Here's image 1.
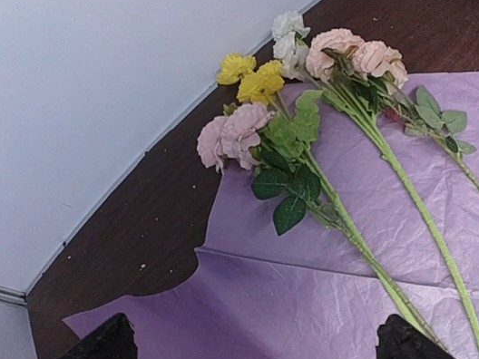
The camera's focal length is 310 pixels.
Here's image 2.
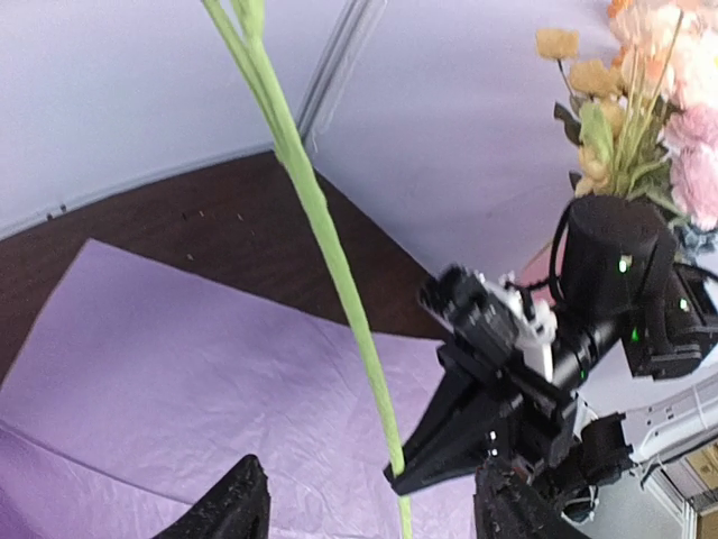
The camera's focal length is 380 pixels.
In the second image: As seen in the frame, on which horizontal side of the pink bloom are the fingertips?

left

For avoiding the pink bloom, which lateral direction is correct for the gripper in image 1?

left

